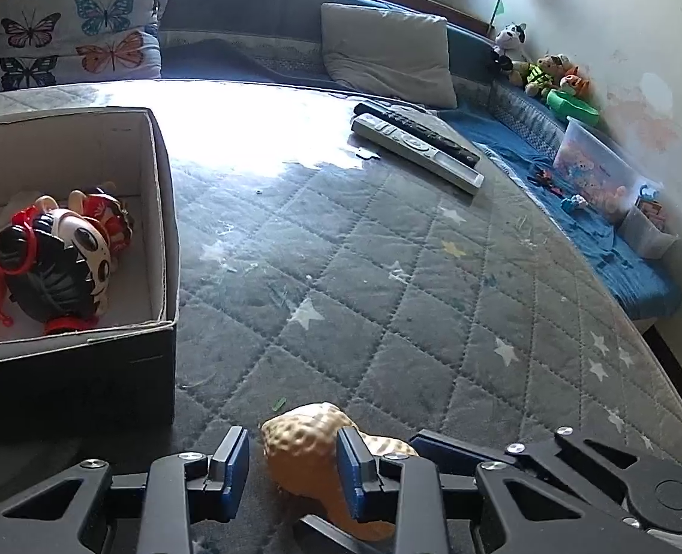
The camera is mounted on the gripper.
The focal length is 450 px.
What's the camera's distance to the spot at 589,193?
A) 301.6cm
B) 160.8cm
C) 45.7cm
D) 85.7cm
B) 160.8cm
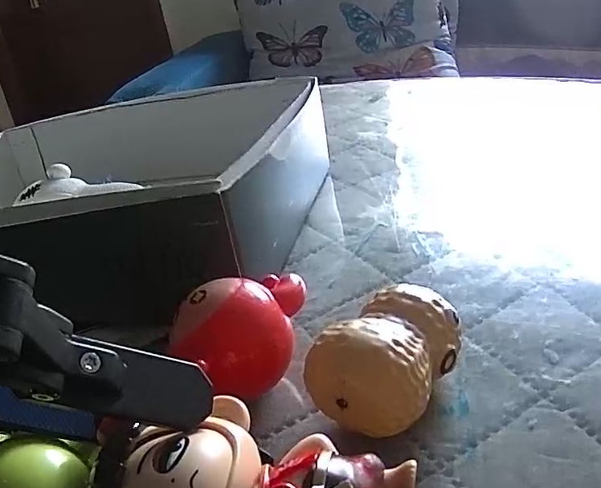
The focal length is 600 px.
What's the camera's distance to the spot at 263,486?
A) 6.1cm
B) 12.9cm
B) 12.9cm
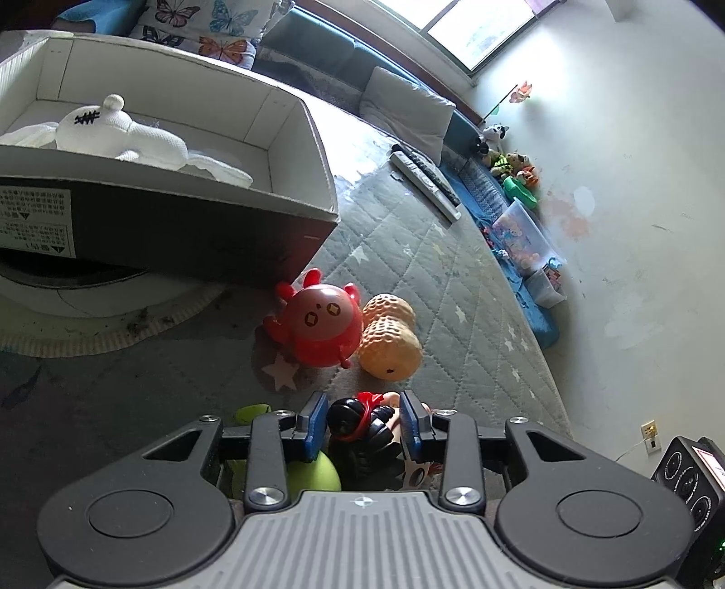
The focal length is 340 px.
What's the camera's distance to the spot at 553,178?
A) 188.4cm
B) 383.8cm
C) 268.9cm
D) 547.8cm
A) 188.4cm
